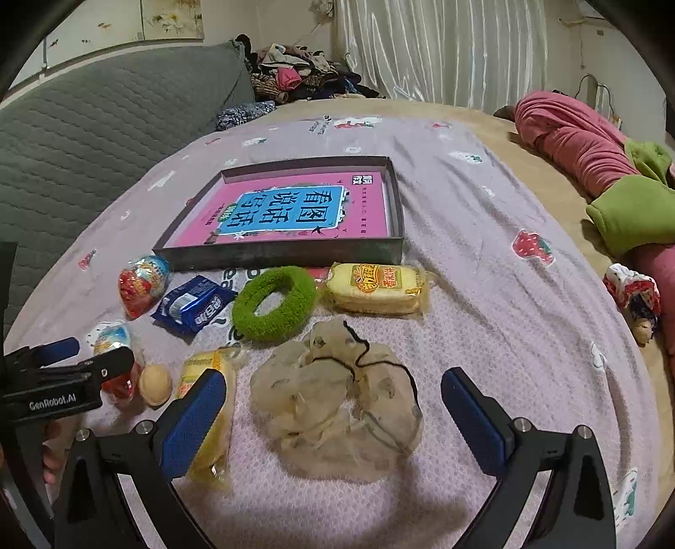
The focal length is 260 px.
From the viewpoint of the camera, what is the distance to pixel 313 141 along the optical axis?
52.0cm

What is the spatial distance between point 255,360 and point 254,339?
0.053 ft

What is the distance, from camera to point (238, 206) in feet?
1.190

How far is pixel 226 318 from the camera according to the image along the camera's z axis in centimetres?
22.2

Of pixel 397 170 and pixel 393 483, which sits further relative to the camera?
pixel 397 170

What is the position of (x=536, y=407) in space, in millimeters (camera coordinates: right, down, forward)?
(144, 80, 130)

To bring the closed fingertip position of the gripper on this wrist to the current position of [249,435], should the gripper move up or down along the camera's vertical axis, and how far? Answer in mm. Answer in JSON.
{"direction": "down", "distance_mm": 53}

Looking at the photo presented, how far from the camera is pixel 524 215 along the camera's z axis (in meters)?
0.293

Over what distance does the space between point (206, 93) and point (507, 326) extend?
4.756ft

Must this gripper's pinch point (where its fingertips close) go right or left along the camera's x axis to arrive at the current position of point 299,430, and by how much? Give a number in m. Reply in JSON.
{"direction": "left", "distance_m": 0.019}

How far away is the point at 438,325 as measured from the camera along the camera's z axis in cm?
19.1

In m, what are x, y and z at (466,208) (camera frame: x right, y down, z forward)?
(0.178, -0.118, 0.307)

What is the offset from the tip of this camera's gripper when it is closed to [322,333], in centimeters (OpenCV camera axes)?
(-0.9, -1.5, 1.3)

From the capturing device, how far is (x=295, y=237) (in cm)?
29.2

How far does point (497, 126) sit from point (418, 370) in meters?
1.168

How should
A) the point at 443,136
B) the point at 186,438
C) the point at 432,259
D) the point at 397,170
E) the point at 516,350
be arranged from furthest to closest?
the point at 443,136
the point at 397,170
the point at 432,259
the point at 516,350
the point at 186,438

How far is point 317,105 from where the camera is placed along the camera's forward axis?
1.082 metres

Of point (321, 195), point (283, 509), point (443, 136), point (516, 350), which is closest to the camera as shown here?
point (283, 509)

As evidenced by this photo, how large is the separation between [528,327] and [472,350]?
0.065m

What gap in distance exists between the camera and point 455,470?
118mm

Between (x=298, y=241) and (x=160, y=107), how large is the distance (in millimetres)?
1025

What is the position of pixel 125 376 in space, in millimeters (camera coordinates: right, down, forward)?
(-163, 63, 144)

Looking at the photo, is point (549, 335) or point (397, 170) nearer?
point (549, 335)

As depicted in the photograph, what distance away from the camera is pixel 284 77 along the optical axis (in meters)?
1.224

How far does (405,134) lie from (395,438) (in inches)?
24.74

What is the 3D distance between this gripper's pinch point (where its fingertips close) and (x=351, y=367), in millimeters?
7

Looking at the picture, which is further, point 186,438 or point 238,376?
point 238,376
